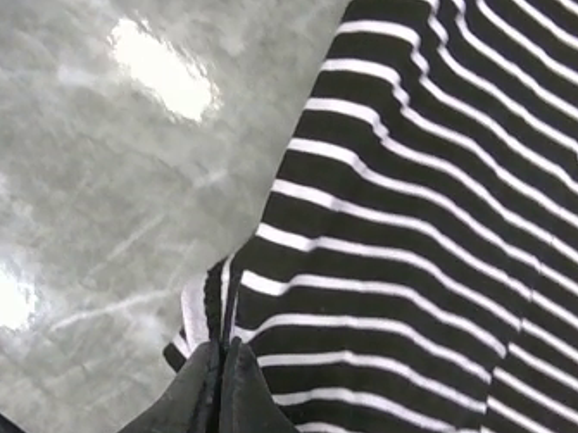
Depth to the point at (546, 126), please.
22.4 centimeters
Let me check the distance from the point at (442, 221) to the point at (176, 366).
9.5 centimeters
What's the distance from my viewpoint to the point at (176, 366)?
20.9 centimeters
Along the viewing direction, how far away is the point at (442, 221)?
21.7 centimeters
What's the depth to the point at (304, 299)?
20.8 centimeters
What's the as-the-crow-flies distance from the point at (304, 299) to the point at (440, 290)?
4.3 centimeters
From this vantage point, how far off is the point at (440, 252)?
21.6 centimeters
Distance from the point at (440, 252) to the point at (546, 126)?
5.3 centimeters
